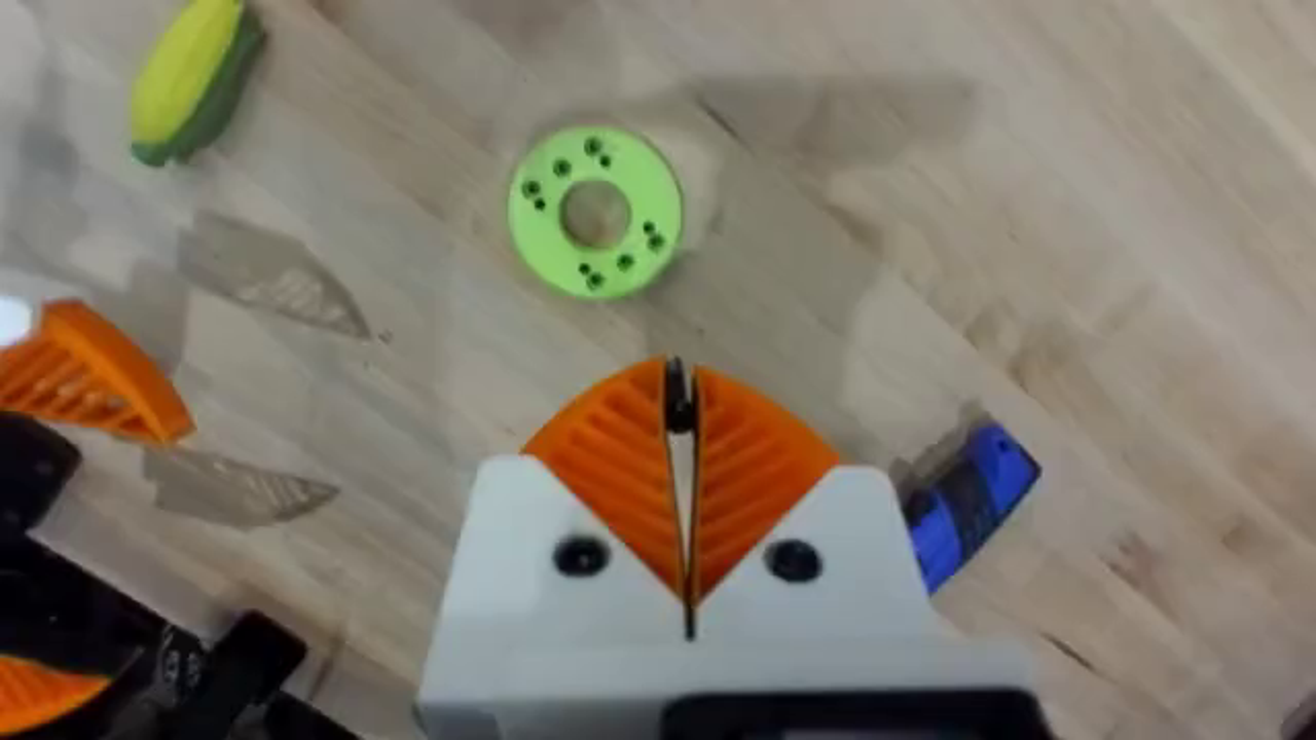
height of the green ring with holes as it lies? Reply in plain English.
It's 1.9 centimetres tall.

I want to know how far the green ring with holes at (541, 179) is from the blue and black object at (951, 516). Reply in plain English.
Looks like 28.8 centimetres.

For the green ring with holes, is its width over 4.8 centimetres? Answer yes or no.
yes

